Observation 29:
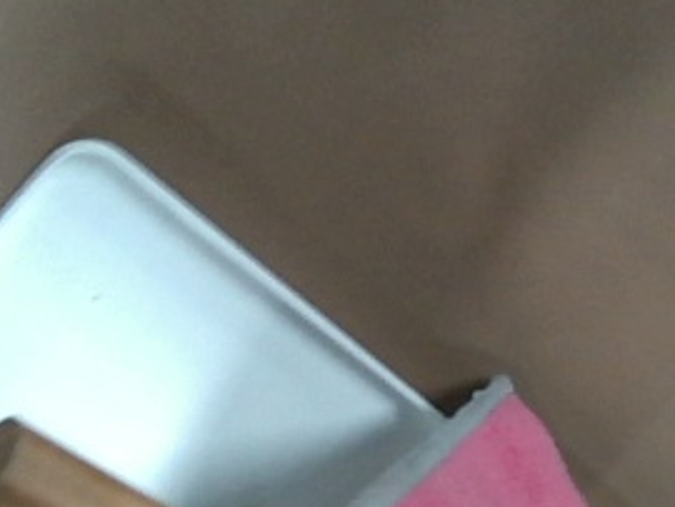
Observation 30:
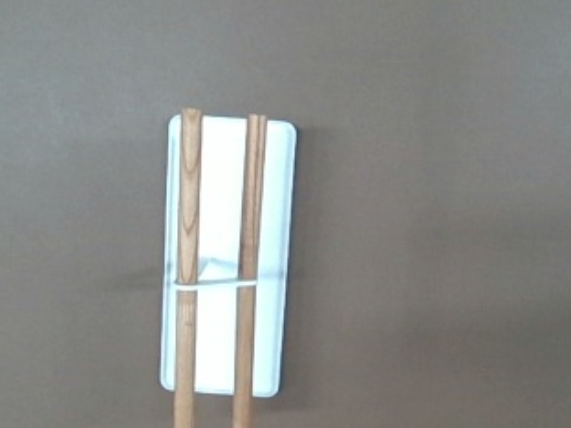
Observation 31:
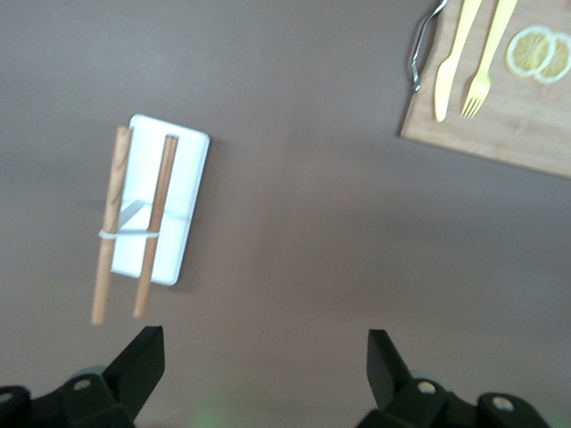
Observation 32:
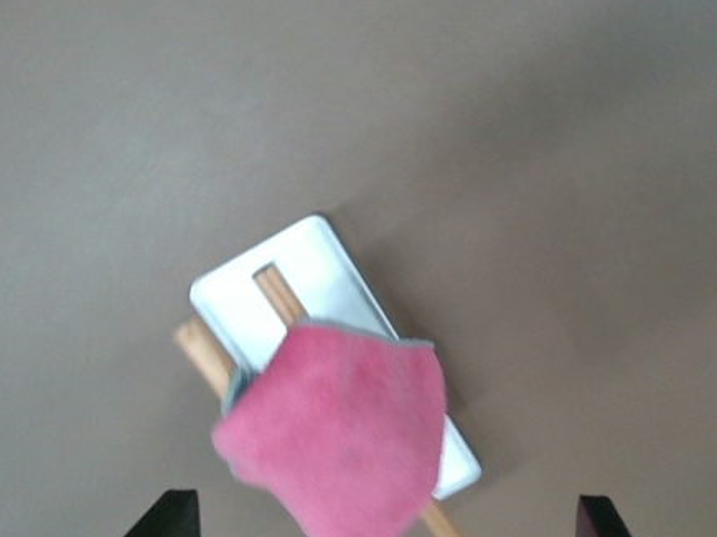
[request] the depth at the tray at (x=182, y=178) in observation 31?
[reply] about 0.488 metres
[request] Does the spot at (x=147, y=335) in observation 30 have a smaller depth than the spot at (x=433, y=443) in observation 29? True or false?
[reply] false
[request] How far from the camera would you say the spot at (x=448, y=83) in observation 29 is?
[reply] about 0.230 metres
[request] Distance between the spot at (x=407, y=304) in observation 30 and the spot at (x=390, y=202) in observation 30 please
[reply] about 0.091 metres
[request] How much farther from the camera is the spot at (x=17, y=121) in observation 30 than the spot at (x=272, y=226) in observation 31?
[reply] 0.088 metres
